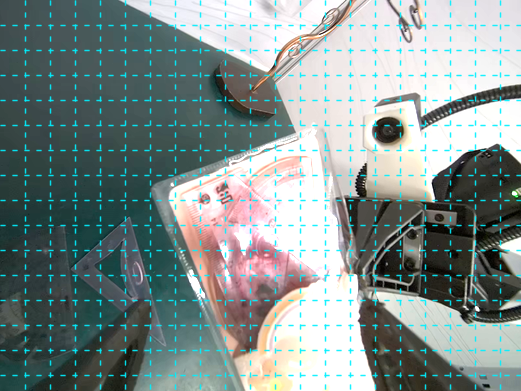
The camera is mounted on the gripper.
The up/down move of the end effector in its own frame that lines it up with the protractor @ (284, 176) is 5 cm up.
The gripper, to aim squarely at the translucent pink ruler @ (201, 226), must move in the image up.
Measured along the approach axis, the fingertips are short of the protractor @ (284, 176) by 4 cm.
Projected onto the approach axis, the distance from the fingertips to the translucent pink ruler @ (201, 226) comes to 2 cm.
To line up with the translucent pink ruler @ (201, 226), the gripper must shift left.
